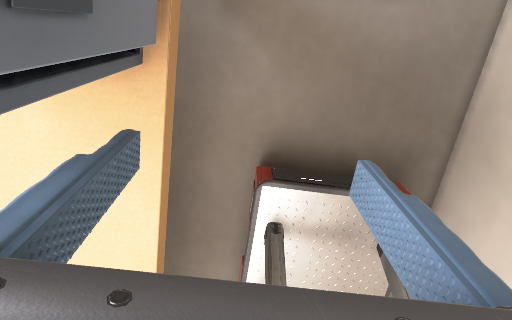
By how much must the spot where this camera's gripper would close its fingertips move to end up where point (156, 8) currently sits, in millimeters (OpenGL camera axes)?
(-106, 170, -174)

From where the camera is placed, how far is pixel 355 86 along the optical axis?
115.8 centimetres

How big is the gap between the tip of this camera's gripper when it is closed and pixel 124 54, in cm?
24.3

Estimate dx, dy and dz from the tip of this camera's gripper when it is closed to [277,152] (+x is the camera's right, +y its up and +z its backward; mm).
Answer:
(81, 29, -1026)

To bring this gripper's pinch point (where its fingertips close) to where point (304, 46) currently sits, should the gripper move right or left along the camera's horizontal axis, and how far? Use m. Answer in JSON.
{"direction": "right", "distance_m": 0.159}

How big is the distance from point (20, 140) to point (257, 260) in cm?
86.2

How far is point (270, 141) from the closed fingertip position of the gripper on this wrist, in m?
1.01

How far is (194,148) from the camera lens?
1221 mm

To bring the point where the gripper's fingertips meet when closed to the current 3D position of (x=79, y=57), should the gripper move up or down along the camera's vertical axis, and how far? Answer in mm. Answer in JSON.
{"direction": "up", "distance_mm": 66}

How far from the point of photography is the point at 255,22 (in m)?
1.08

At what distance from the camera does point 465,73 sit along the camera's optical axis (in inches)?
45.36

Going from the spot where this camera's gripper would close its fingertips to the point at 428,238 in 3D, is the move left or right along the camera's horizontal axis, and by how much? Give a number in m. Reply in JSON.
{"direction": "right", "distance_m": 0.069}

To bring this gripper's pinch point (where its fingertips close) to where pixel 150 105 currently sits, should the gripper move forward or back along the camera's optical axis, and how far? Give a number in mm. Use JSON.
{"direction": "forward", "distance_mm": 232}

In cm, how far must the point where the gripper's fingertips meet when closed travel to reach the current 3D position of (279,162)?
104.4

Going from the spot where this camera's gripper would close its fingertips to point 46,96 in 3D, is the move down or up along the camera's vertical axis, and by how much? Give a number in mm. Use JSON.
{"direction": "up", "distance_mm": 42}

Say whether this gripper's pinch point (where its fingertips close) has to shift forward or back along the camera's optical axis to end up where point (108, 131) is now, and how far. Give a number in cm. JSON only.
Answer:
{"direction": "forward", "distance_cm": 24.3}

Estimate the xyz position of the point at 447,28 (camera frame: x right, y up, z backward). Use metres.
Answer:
(0.608, 0.417, -1.100)

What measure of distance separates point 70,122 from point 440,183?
1.26m

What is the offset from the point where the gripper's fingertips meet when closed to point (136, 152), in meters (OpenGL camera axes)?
(-0.063, 0.007, 0.014)

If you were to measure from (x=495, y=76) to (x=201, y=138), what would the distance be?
966mm
